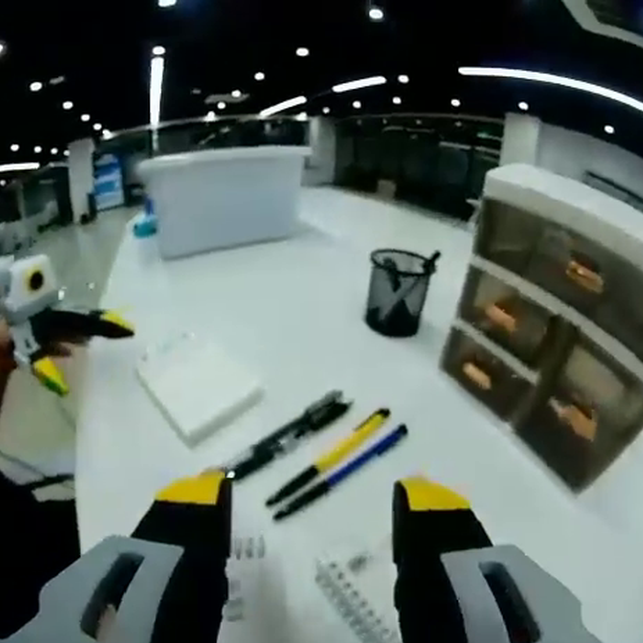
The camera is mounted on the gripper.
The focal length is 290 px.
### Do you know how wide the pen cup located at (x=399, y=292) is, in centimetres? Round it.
7 centimetres

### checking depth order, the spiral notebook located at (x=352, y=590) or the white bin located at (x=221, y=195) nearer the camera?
the spiral notebook

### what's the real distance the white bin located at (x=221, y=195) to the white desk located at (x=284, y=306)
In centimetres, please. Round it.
34 centimetres

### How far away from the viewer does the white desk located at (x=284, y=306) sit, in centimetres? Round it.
44 centimetres

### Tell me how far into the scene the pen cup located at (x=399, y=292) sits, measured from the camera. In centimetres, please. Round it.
34 centimetres

